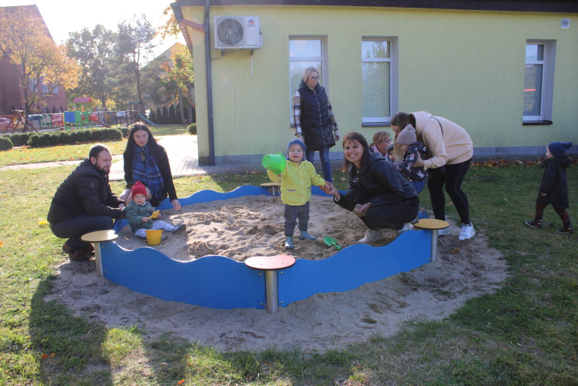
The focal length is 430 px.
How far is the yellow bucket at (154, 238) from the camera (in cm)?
454.3
